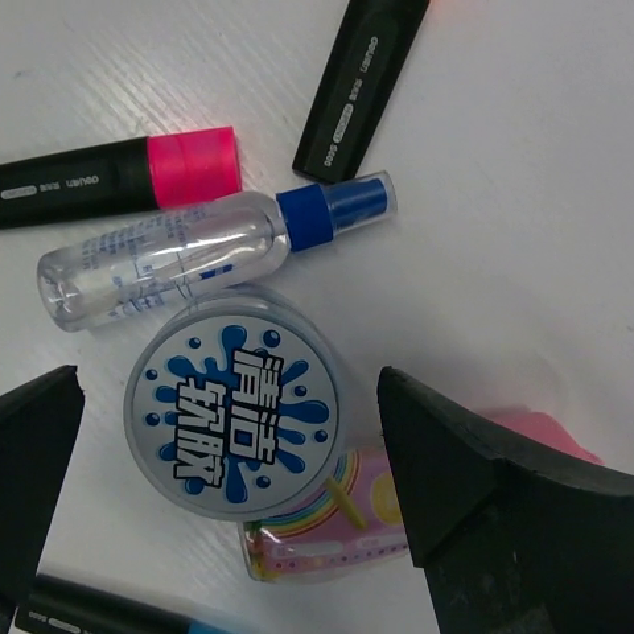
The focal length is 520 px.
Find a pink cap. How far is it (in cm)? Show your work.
Position in the image: (193, 165)
Opposite edges: (151, 173), (238, 162)
Apparent size = sqrt((238 - 151)**2 + (173 - 162)**2) = 88 px
True size ~ 3.2 cm
Depth = focal length * true size / apparent size = 520 * 3.2 / 88 = 18.9 cm
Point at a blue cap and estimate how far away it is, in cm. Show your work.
Position in the image: (320, 211)
Opposite edges: (285, 223), (393, 193)
Apparent size = sqrt((393 - 285)**2 + (223 - 193)**2) = 112 px
True size ~ 4.0 cm
Depth = focal length * true size / apparent size = 520 * 4.0 / 112 = 18.6 cm
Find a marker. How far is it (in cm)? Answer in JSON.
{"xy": [61, 606], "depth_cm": 22.0}
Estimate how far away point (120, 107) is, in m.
0.201
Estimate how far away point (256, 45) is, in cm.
19.7
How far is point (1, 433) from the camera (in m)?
0.102
